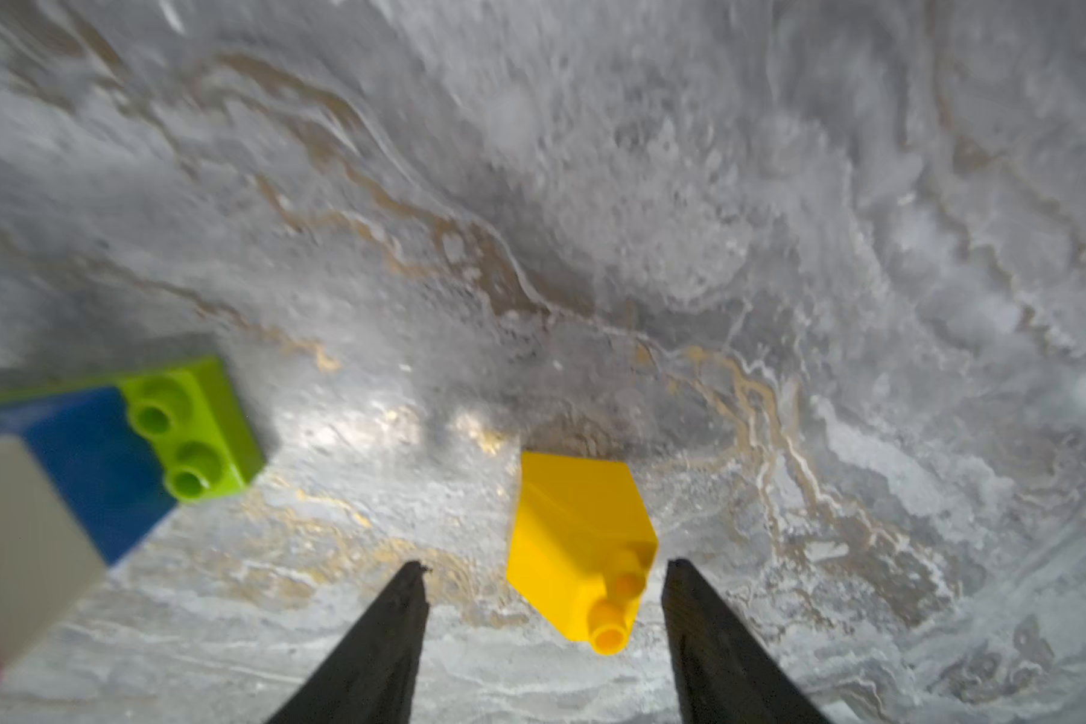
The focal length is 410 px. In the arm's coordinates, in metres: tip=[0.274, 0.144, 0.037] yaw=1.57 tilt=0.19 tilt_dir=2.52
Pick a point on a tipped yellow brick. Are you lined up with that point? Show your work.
Tipped yellow brick: pixel (577, 534)
Going straight down, the gripper lands at: (553, 585)
Offset right in the picture: about 0.006 m
Offset up in the picture: about 0.013 m
Picture right, in the arm's axes = (cos(yaw), sin(yaw)) = (cos(1.57), sin(1.57)) = (0.001, 1.000)
Picture up, in the arm's axes = (-sin(yaw), cos(yaw)) = (-1.000, 0.001)
Move = offset right * picture right + offset up * picture up = 0.006 * (0.001, 1.000) + 0.013 * (-1.000, 0.001) = (-0.013, 0.006) m
New position = tip + move = (0.274, 0.144) + (-0.013, 0.006) = (0.261, 0.150) m
Distance to move = sqrt((-0.013)^2 + 0.006^2) = 0.014 m
Lined up (within 0.02 m)? 0.014 < 0.02, so yes
